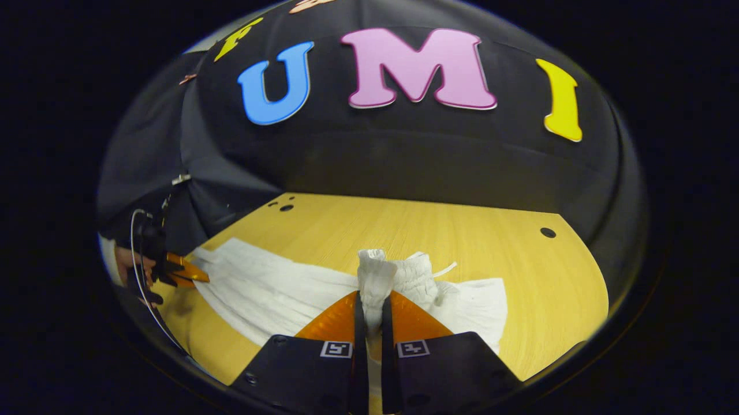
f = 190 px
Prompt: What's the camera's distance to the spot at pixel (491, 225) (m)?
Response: I'd estimate 0.435 meters.

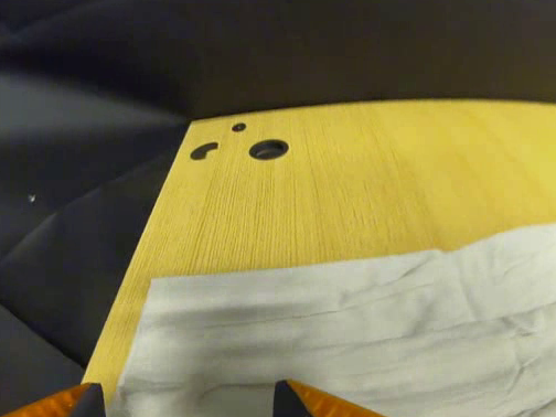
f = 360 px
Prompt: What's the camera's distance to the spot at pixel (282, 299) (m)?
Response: I'd estimate 0.275 meters.

